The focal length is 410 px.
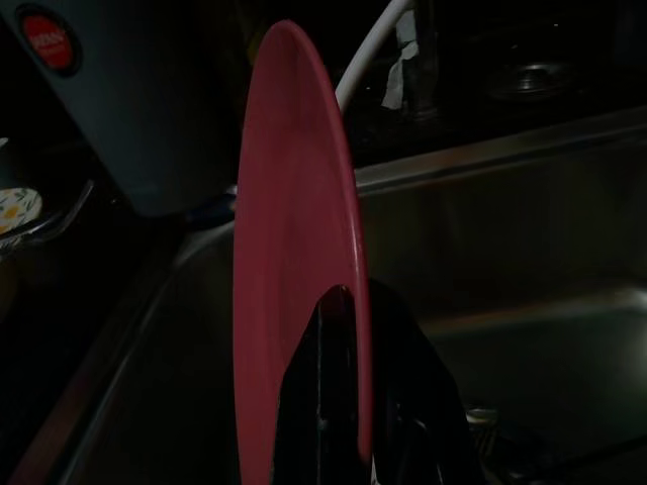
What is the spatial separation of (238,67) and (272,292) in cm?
22.9

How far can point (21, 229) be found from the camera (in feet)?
0.891

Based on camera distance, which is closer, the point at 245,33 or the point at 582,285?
the point at 245,33

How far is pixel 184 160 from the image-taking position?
35.5 centimetres

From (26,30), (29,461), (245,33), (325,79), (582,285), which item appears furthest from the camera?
(582,285)

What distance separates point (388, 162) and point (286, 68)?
242 millimetres

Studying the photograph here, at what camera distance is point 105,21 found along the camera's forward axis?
0.939 feet

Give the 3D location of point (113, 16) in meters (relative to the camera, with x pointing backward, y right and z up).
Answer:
(-0.288, -0.146, 0.152)

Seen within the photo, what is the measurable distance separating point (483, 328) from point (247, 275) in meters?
0.307

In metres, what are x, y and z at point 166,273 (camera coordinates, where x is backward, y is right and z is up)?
(-0.358, -0.136, -0.036)

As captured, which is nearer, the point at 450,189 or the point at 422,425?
the point at 422,425

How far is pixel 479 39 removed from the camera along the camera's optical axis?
1.283 feet

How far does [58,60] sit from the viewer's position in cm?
29.6

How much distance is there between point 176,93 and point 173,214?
4.46 inches

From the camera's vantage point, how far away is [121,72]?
0.305 m

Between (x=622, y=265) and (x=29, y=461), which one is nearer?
(x=29, y=461)

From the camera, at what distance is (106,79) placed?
0.996ft

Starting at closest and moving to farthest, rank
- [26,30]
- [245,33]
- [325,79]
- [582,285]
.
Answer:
[325,79] → [26,30] → [245,33] → [582,285]

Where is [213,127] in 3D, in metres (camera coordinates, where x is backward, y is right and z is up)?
(-0.373, -0.098, 0.096)

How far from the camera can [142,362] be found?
0.990 ft

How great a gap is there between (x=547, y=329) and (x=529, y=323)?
0.018m

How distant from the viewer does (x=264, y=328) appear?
218mm

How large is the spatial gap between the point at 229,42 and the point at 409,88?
0.160 m
